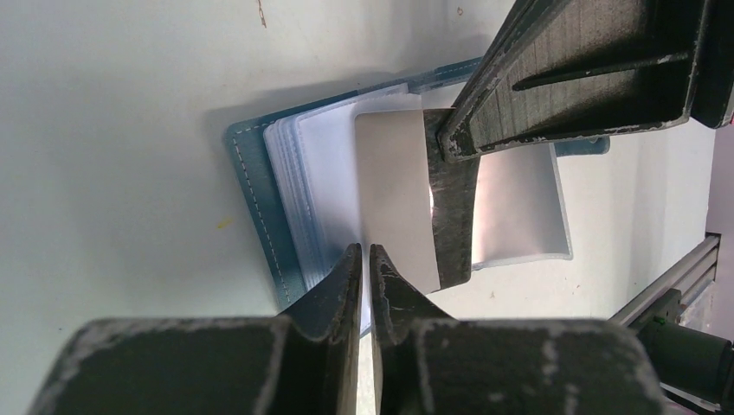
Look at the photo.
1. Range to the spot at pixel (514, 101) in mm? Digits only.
134
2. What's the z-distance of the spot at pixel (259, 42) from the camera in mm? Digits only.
129
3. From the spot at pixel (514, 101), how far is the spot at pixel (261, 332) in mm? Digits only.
128
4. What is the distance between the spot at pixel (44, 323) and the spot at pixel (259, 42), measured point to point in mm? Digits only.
107
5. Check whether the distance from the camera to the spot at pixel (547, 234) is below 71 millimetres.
no
